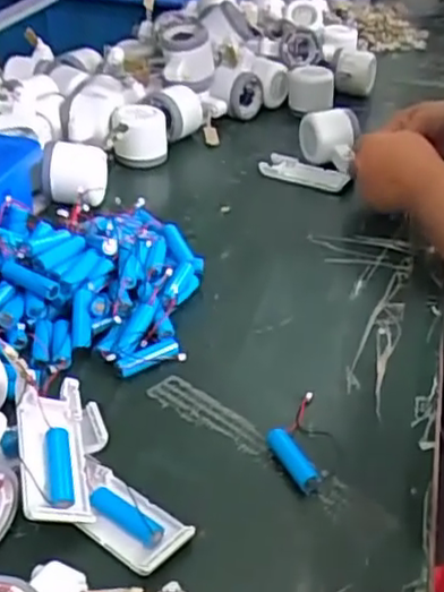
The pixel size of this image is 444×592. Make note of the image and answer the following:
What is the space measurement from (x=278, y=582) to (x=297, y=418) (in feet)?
0.481

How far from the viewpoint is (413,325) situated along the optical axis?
60.2 centimetres

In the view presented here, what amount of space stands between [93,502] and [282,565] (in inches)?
4.74

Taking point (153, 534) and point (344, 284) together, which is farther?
point (344, 284)

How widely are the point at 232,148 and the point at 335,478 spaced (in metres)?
0.556

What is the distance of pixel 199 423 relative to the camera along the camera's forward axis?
1.669 feet

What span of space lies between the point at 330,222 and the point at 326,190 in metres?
0.078

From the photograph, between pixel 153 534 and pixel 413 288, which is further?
pixel 413 288

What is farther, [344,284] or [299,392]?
[344,284]

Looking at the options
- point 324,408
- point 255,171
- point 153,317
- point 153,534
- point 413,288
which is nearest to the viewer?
point 153,534

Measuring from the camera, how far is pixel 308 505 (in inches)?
17.26

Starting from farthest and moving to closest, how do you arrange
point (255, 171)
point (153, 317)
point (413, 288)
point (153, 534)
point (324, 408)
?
point (255, 171)
point (413, 288)
point (153, 317)
point (324, 408)
point (153, 534)

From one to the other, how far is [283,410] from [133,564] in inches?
6.53

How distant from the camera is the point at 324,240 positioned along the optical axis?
0.720 m

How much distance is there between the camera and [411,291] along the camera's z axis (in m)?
0.645

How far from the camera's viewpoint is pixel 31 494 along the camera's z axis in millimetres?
412

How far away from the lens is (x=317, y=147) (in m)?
0.862

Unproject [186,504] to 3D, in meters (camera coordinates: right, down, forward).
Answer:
(-0.022, 0.129, 0.438)

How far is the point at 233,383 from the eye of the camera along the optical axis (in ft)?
1.798

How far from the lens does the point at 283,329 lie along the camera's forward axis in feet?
1.999

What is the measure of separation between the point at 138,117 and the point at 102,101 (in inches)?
2.54

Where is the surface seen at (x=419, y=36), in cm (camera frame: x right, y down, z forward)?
(36.1, -46.5, 135.1)

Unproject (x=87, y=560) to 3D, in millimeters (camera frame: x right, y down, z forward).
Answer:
(-77, 153, 410)
